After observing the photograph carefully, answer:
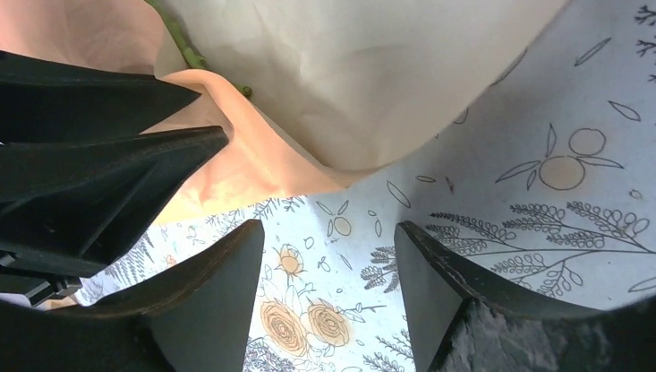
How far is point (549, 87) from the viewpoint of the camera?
104 millimetres

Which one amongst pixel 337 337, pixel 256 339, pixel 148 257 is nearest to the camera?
pixel 337 337

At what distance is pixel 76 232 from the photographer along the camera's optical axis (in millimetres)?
151

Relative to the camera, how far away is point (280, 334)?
0.780 ft

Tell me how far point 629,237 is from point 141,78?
19.2 centimetres

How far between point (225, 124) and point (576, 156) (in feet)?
0.483

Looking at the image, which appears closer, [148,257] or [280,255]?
[280,255]

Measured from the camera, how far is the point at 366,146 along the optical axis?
0.148 metres

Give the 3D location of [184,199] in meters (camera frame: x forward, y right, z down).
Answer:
(0.221, -0.082, 0.008)

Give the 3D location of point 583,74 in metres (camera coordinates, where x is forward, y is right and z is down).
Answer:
(0.099, 0.066, -0.029)

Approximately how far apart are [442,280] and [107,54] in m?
0.196

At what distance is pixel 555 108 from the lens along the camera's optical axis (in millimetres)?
106

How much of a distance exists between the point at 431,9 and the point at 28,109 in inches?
6.05

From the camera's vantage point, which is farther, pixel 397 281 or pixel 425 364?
pixel 397 281

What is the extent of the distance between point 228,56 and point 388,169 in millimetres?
91

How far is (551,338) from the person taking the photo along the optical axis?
0.045m

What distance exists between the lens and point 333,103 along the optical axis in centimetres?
15.0

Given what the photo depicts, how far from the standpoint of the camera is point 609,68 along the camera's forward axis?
0.095 metres

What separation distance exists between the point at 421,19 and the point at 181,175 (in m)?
0.125

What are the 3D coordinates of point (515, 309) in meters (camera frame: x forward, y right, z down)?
(0.067, 0.033, 0.022)

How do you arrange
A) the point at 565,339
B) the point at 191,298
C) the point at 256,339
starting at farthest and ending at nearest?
1. the point at 256,339
2. the point at 191,298
3. the point at 565,339

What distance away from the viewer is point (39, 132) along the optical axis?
0.526 feet

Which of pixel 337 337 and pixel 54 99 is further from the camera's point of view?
pixel 337 337
